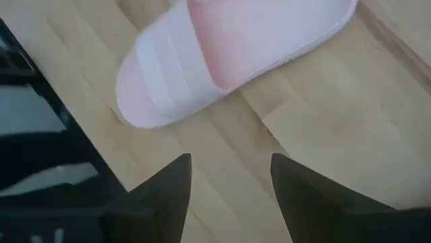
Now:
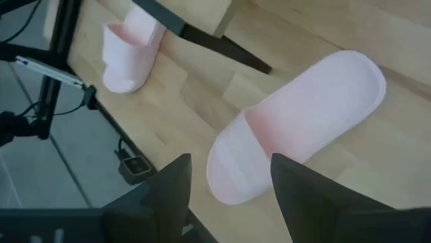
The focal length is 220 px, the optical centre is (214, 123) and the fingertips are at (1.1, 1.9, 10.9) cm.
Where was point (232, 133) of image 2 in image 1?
[163, 26]
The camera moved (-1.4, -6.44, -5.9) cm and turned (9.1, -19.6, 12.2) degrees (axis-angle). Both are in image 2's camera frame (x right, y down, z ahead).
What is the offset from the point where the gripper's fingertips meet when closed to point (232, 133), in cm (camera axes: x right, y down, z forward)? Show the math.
Same point in image 1: (163, 26)
Lens distortion: small
Corrected for the turn = (163, 26) rotated by (-9.1, 19.6, -12.2) degrees = (225, 72)
Parallax in y = 72 - 133 = -61 px
Pixels from centre = 72 - 123 = -51 px
Depth = (focal length * move down - pixels from centre * move ahead) / parallax = (220 * (-6.44) - (-51) * (-5.9)) / (-61) = (-1416.8 - 300.9) / (-61) = -1717.7 / (-61) = 28.2 cm
Right of the camera = (x - centre x) * depth / focal length = (232 - 214) * 28.2 / 220 = 2.3 cm
Down from the camera = (y - centre y) * depth / focal length = (133 - 123) * 28.2 / 220 = 1.3 cm
From the fingertips = (right, down, depth) - fingertips = (2.3, 1.3, 28.2) - (1.1, 1.9, 10.9) = (1.2, -0.6, 17.3) cm
Between the fingers? no
